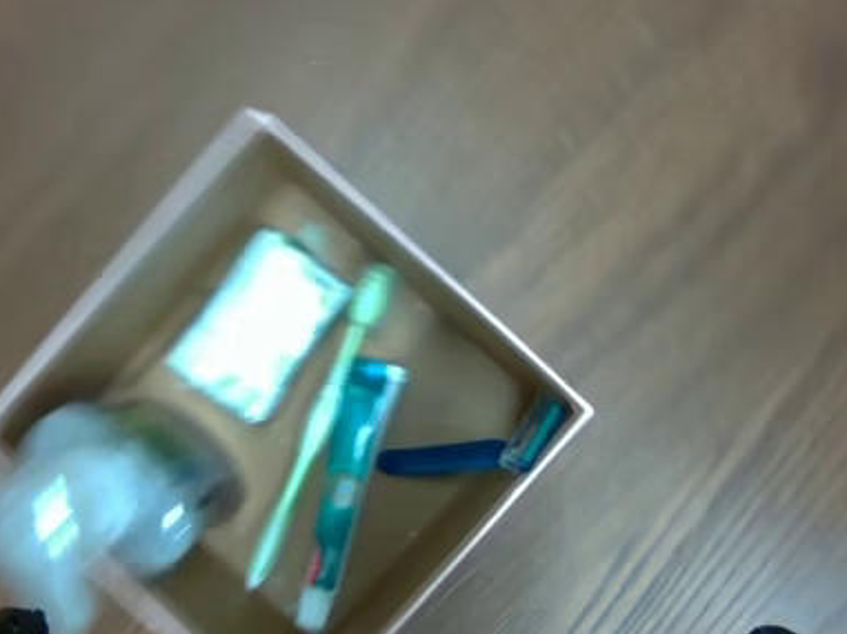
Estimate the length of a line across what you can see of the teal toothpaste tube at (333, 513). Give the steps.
Physical size ≈ 14.7 cm
Endpoints: (298, 624), (382, 361)
Size in pixels = √((382 − 298)² + (624 − 361)²) = 276 px
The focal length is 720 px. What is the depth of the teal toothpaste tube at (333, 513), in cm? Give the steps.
Distance from the camera = focal length × physical size ÷ size in pixels = 720 × 14.7 ÷ 276 = 38.3 cm
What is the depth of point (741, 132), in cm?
39.4
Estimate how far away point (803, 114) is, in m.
0.394
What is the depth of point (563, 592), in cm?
40.2
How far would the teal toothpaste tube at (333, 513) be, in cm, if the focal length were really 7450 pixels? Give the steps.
Distance from the camera = focal length × physical size ÷ size in pixels = 7450 × 14.7 ÷ 276 = 396.8 cm
